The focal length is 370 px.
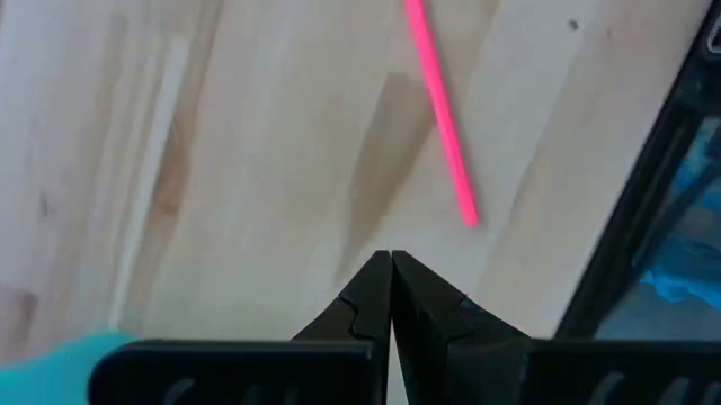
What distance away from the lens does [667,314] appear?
0.198m

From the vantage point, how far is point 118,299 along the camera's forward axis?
0.642ft

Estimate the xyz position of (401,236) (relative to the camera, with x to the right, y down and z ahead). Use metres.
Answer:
(0.020, 0.016, 0.190)

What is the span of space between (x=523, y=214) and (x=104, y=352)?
22.7cm

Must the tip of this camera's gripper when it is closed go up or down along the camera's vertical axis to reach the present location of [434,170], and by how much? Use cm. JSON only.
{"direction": "up", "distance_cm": 3.7}

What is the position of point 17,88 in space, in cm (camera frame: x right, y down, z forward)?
(-16.9, -5.7, 17.6)

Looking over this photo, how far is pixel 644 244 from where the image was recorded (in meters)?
0.192

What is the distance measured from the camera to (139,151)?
0.182 meters

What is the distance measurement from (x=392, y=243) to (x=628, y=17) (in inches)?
6.18

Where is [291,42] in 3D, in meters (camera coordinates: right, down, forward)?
(-0.034, -0.078, 0.173)

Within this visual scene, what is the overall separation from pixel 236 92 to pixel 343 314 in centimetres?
14.6

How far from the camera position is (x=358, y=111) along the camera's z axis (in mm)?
179

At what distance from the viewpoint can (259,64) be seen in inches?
6.89

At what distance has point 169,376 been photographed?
0.113ft

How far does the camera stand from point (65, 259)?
19.2 centimetres

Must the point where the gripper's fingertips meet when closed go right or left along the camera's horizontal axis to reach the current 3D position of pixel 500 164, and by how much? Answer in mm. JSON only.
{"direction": "right", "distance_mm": 59}

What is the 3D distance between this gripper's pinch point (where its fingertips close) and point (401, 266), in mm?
18

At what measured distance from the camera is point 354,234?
0.190m

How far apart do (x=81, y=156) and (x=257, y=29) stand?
11.0 centimetres

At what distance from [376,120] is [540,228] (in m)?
0.102

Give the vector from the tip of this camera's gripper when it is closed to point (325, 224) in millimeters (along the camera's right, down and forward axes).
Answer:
(-30, -9, 79)
